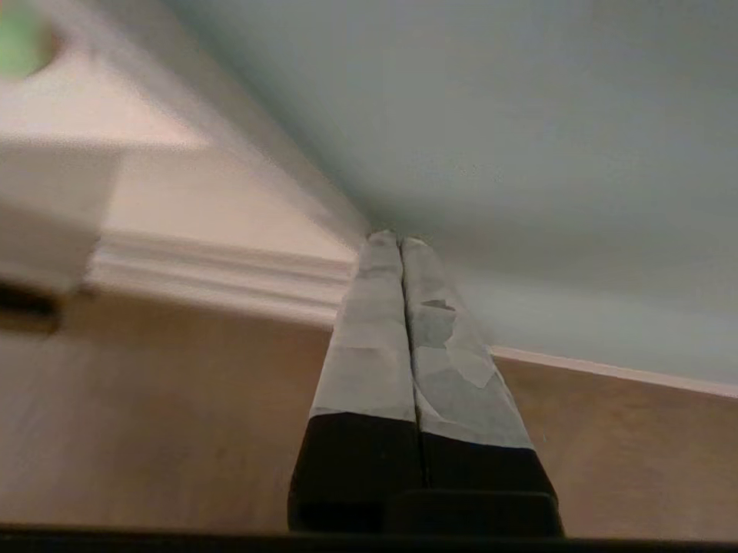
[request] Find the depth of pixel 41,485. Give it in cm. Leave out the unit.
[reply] 93.4
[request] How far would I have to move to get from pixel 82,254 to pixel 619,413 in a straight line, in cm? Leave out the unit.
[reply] 96.4
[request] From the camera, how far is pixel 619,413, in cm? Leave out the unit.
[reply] 74.1
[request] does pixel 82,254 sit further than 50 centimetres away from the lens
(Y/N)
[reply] Y
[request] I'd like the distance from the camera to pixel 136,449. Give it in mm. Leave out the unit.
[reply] 907
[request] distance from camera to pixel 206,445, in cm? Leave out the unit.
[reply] 87.8
